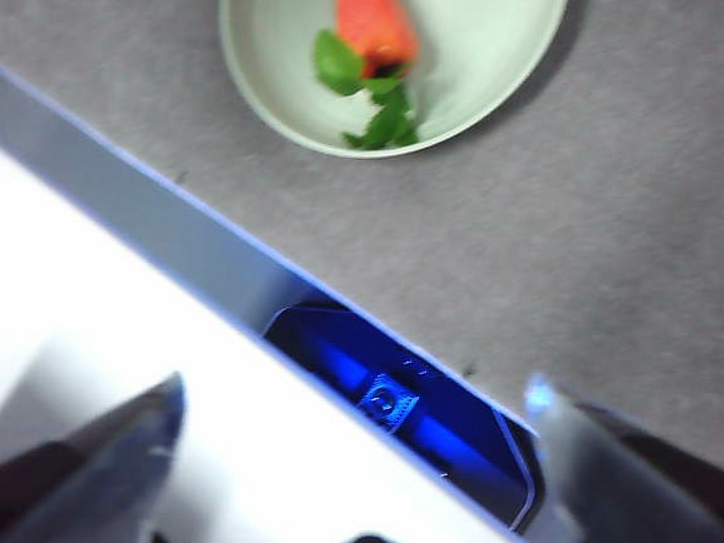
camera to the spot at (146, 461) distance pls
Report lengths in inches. Depth: 4.3in.
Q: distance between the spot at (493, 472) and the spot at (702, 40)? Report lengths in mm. About 766mm, straight-line.
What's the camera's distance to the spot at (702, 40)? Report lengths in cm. Its depth is about 29.3cm.
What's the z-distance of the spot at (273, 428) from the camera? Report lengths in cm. Roughly 33.6cm from the viewpoint.
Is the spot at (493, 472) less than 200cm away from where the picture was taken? yes
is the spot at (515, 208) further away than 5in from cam yes
